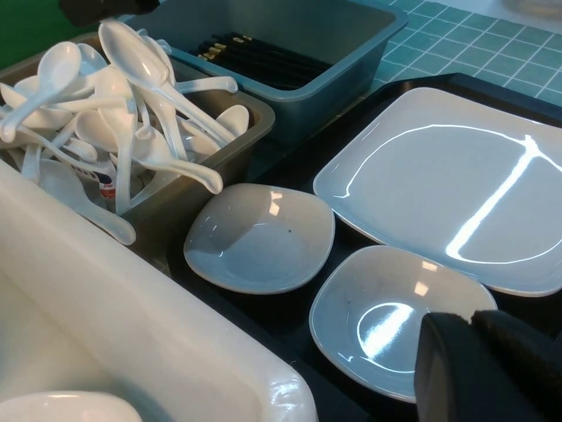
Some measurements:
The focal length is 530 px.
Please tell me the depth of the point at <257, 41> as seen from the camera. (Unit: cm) 78.6 centimeters.
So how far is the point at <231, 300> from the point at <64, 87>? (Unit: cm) 27.8 centimeters.
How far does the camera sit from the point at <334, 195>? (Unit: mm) 535 millimeters.
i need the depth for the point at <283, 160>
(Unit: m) 0.580 meters.
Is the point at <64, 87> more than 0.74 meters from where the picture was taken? No.
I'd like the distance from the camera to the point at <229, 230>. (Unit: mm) 497 millimeters.
